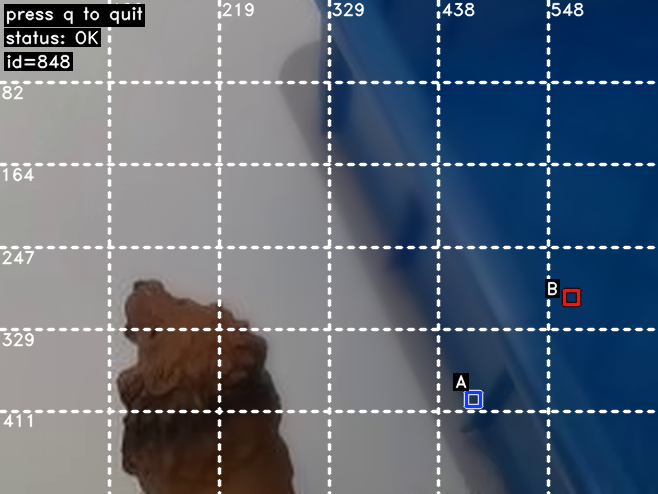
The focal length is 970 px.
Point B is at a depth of 253mm.
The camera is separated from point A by 235mm.
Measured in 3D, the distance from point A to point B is 40mm.
